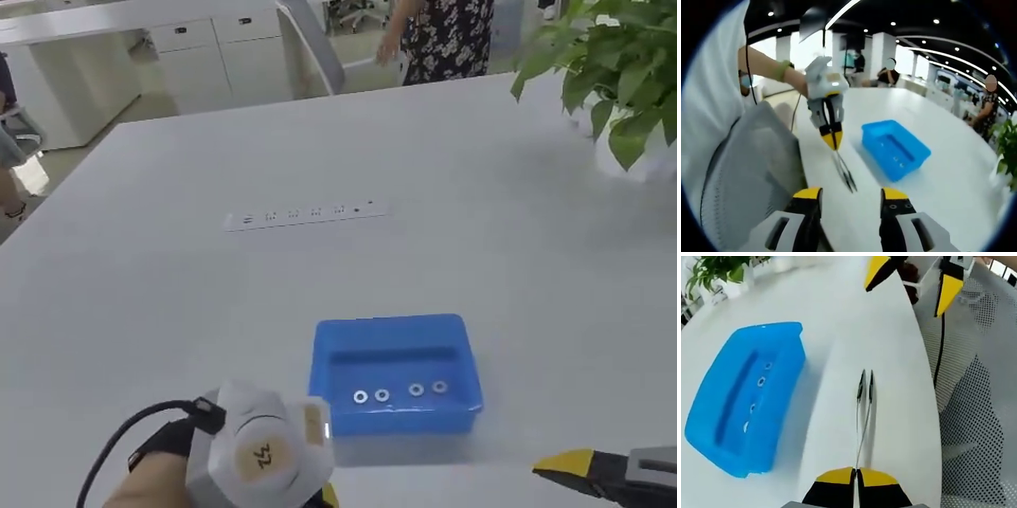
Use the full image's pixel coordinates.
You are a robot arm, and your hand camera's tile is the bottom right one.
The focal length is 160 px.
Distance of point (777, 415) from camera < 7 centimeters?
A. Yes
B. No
B
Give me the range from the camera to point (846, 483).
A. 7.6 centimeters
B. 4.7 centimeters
A
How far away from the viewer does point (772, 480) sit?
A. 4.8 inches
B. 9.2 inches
A
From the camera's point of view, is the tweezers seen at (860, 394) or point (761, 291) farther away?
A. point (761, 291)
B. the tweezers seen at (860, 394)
A
